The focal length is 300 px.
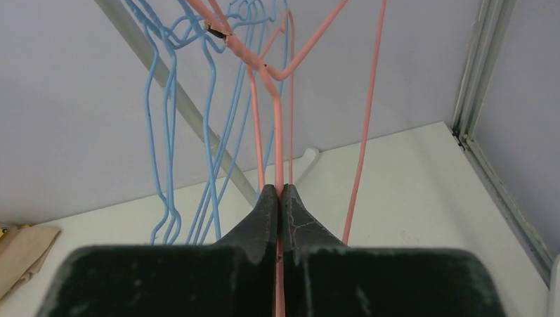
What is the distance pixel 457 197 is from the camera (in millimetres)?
563

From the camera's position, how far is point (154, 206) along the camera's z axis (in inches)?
29.76

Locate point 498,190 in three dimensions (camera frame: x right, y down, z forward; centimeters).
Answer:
(43.0, 6.3, 58.7)

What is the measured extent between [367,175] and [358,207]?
0.078 metres

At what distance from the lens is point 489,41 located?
493 millimetres

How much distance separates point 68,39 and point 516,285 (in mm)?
783

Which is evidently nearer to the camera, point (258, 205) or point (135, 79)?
point (258, 205)

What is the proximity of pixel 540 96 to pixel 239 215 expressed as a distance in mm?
567

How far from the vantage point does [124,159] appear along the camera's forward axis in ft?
2.208

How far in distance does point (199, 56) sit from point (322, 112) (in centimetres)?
26.3

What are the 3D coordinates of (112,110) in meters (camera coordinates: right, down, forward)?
(-0.315, -0.090, 0.570)

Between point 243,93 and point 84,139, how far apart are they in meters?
0.342

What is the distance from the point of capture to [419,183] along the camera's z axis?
0.601m

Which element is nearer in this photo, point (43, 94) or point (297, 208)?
point (297, 208)

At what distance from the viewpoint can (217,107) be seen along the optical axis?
23.24 inches

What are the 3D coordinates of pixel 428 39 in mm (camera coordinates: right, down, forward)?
(257, -206, 518)

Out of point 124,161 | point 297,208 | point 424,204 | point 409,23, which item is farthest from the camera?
point 124,161

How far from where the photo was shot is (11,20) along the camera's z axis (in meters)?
0.435

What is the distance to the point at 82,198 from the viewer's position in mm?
766

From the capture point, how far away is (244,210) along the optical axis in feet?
2.217

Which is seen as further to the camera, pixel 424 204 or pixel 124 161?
pixel 124 161

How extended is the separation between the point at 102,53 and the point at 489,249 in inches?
27.89

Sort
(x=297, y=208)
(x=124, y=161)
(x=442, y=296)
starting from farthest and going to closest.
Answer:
(x=124, y=161) → (x=297, y=208) → (x=442, y=296)
